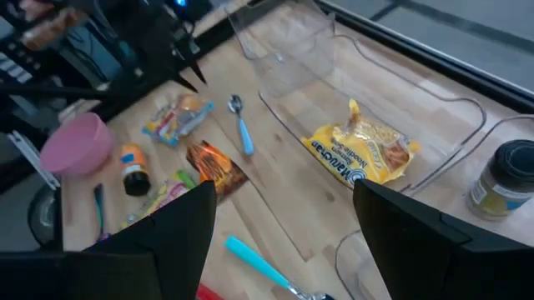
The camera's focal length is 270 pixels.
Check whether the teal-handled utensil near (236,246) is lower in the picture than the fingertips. Yes.
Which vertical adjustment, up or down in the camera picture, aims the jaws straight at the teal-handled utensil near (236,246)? Nudge it down.
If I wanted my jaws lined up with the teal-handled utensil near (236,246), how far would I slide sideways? I'd say 5.3 centimetres to the left.
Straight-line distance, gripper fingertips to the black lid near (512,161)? 25.3 centimetres from the fingertips.
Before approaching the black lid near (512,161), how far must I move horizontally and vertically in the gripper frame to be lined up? Aligning the claw with the black lid near (512,161) in the gripper frame takes 21.4 centimetres to the right and 4.1 centimetres down.
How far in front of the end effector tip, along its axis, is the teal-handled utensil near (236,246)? About 21.9 centimetres, forward only.
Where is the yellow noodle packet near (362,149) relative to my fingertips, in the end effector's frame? In the end effector's own frame, reaching the yellow noodle packet near (362,149) takes a move of 11.8 centimetres to the right, 7.3 centimetres down and 24.4 centimetres forward.
